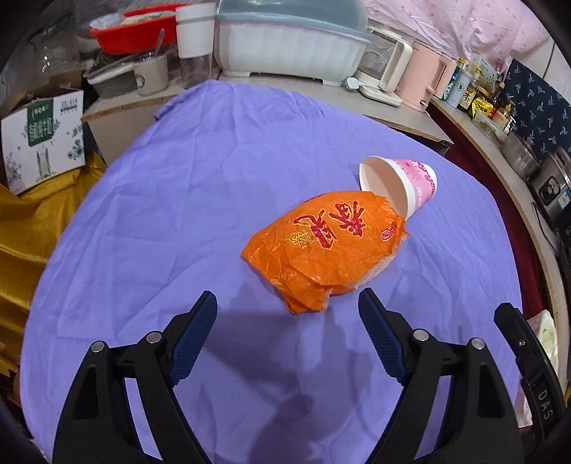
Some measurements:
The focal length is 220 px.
tipped paper cup pixel ... (403, 183)
measured depth of the spot at (379, 337) ... 8.3 cm.
nearer the camera, the purple worktop near (178, 221) or the spot at (280, 45) ... The purple worktop near (178, 221).
more distant of the spot at (350, 125) / the spot at (298, 138) ... The spot at (350, 125).
